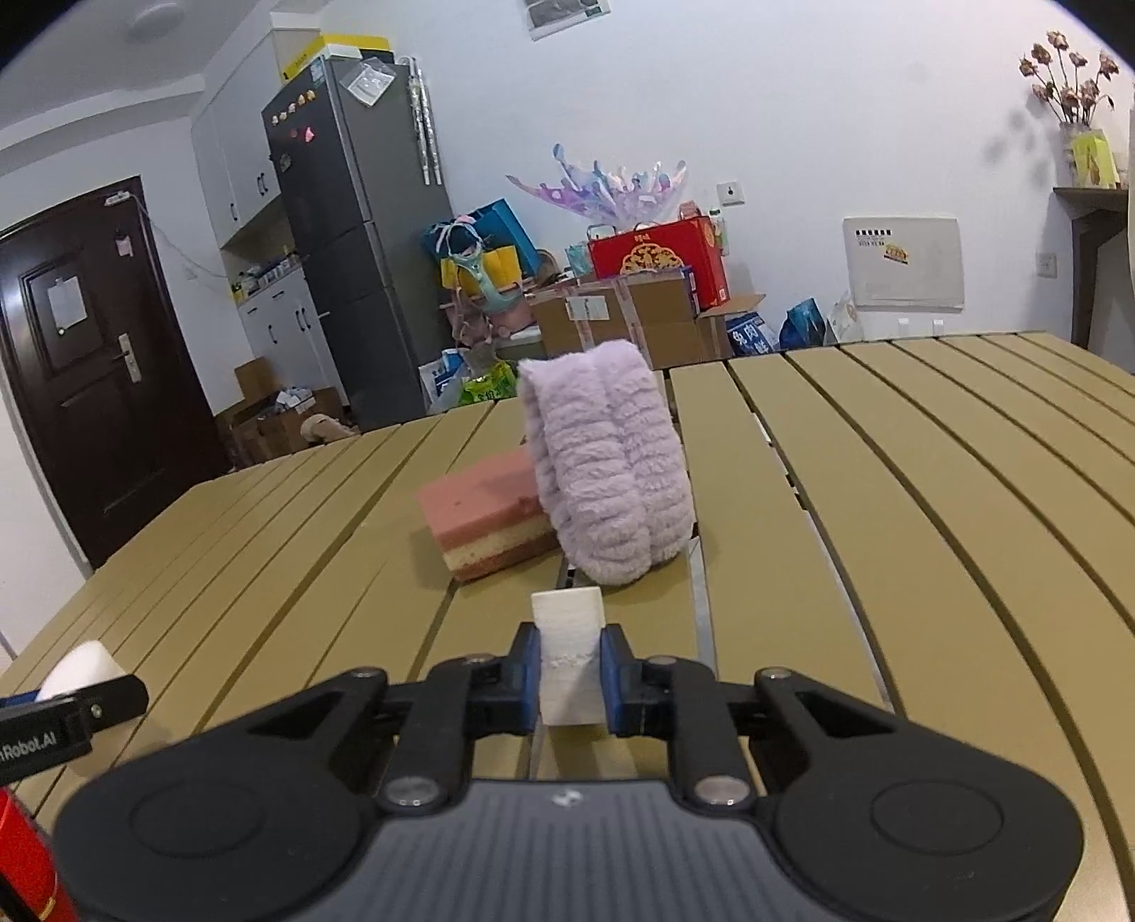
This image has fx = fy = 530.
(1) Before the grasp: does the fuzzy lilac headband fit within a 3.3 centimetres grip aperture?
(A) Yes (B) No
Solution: B
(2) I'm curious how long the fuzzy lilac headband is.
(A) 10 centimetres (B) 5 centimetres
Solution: A
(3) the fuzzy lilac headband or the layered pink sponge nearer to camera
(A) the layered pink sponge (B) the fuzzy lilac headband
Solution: B
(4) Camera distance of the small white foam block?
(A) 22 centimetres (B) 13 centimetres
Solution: B
